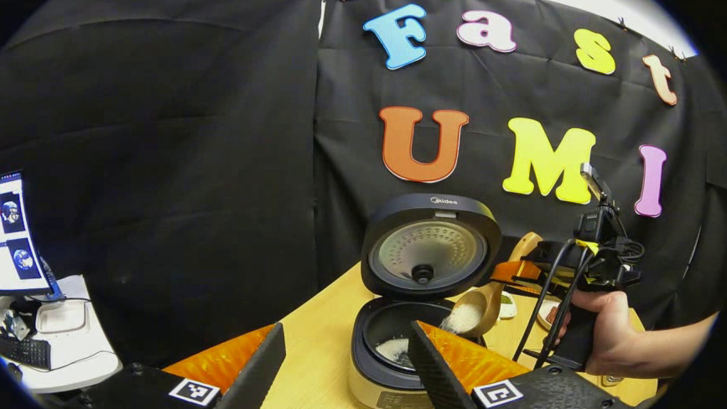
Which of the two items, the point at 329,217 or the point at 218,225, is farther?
the point at 329,217

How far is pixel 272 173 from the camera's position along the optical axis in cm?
86.0

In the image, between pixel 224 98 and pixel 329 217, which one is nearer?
pixel 224 98

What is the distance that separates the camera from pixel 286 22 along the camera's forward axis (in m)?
0.74

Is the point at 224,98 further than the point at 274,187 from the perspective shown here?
No

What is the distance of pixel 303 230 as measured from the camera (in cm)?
99.3

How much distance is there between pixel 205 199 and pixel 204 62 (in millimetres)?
481

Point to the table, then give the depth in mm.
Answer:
(313, 403), 316 mm

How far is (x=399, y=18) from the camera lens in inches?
30.99

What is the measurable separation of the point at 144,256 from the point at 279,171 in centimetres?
55.2

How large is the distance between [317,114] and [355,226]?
1.645 ft

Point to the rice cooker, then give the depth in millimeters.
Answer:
(386, 361), 306 millimeters

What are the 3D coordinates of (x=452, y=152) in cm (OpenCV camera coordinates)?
(28.4, -19.1, 80.8)

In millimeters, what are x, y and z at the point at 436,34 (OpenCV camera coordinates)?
(270, -703, 764)

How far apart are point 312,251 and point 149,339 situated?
0.76 metres

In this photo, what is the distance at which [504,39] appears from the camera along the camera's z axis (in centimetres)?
65.6

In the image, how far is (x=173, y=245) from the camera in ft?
2.11

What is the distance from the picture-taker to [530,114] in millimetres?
698

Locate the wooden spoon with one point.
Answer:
[475, 309]

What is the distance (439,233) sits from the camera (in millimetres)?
375
